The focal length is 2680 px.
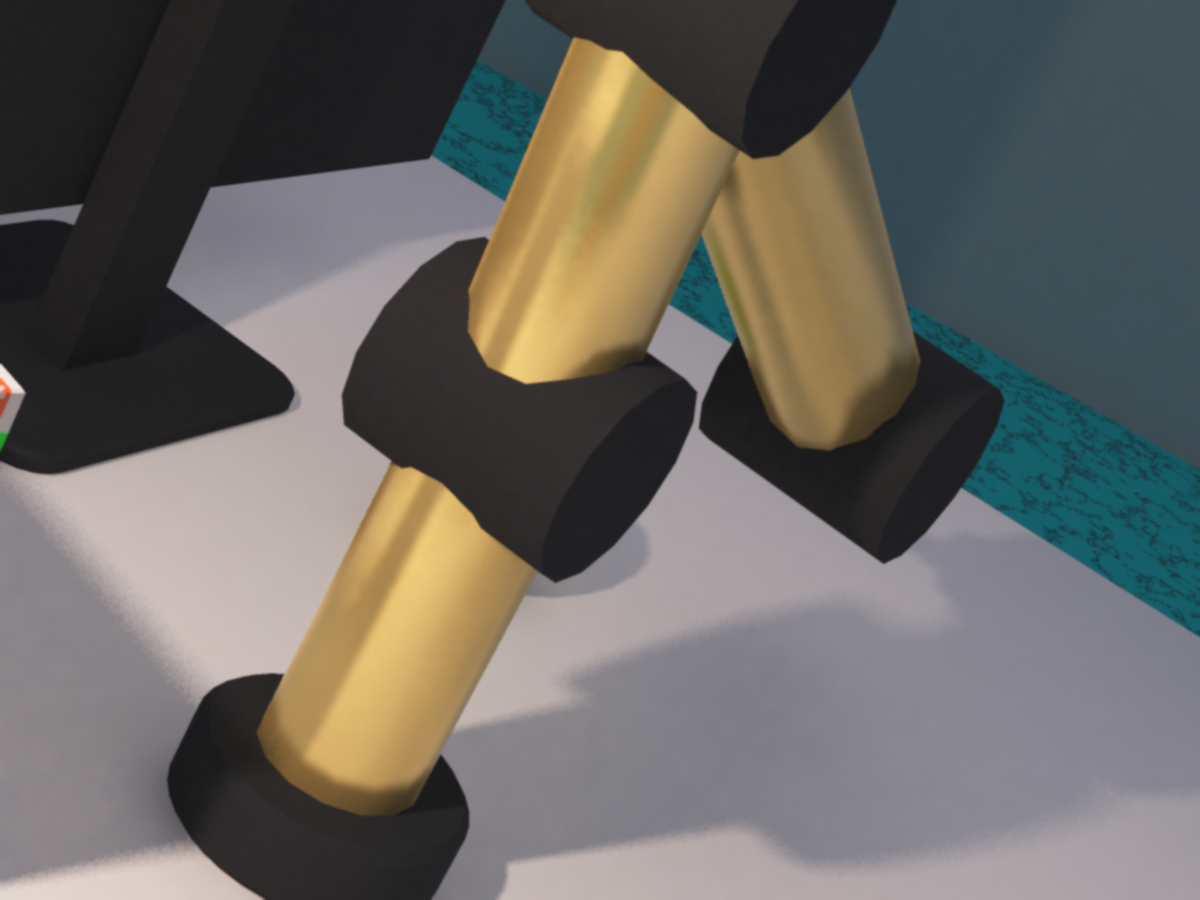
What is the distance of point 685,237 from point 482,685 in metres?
0.350

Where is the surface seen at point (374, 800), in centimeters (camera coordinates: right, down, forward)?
(-8.2, 12.7, 97.6)

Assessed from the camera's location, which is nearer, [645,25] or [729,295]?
[645,25]

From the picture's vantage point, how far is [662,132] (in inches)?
33.52

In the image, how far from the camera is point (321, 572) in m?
1.198

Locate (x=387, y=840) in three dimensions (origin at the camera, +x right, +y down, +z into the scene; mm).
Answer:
(-77, 141, 971)

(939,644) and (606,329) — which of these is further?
(939,644)

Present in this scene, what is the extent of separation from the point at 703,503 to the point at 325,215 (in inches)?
11.64

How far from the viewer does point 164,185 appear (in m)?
1.206

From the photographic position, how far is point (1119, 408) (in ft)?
13.977

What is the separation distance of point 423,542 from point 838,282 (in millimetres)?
176

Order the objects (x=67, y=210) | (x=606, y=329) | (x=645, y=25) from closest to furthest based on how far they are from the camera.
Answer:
(x=645, y=25) < (x=606, y=329) < (x=67, y=210)

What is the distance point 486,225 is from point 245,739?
0.747m

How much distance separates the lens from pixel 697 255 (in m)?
4.021

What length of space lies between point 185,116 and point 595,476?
369 millimetres

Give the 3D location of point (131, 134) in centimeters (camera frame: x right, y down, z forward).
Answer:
(-20.8, -14.0, 119.0)

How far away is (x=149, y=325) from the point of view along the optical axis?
4.303 feet

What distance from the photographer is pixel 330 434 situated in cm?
132.4

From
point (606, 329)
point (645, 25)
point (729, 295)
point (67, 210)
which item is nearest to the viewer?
point (645, 25)

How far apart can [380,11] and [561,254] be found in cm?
49.3

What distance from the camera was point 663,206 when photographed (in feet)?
2.845

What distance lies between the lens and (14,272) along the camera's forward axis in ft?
4.243
